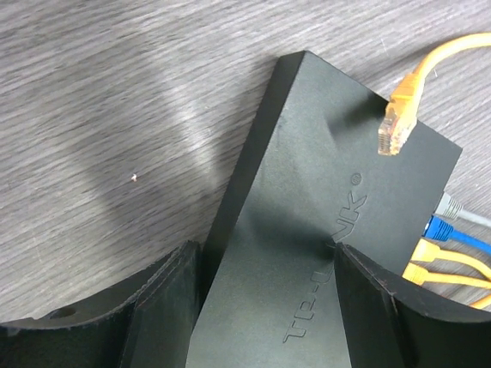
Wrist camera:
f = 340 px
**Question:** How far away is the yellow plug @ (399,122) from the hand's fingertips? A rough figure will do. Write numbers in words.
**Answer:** seventy-four millimetres

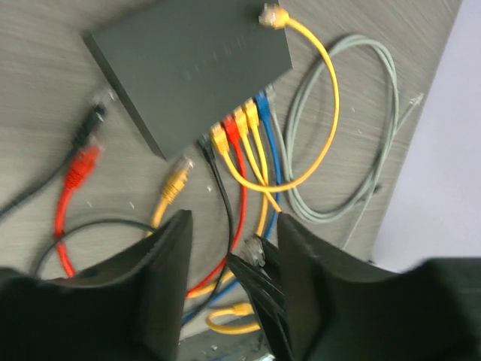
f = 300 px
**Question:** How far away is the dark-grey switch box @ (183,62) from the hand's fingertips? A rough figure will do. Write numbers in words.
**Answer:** one hundred thirty-one millimetres

